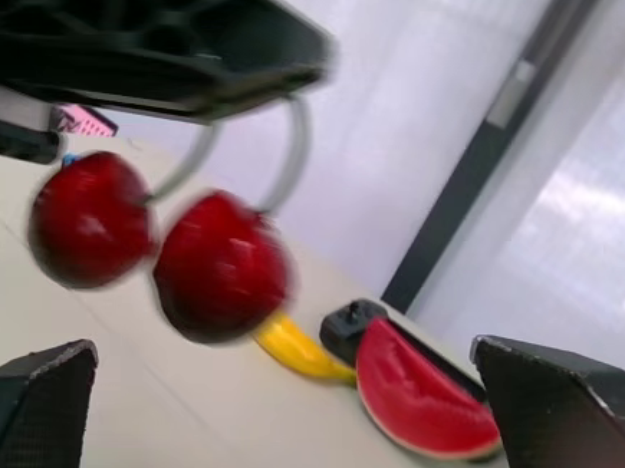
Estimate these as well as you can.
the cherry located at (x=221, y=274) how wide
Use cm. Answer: About 2.6 centimeters.
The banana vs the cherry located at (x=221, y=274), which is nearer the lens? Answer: The cherry.
